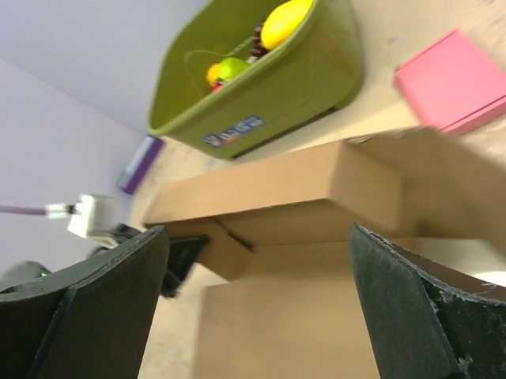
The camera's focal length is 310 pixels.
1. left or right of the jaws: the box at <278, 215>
Right
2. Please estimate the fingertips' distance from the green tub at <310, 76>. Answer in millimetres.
328 millimetres
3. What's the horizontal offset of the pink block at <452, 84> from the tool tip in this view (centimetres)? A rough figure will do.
22 centimetres to the right
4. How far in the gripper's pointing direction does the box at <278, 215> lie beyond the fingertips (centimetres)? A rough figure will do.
14 centimetres
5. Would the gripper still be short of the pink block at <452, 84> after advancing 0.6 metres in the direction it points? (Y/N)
N
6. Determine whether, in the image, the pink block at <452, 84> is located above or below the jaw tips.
Above
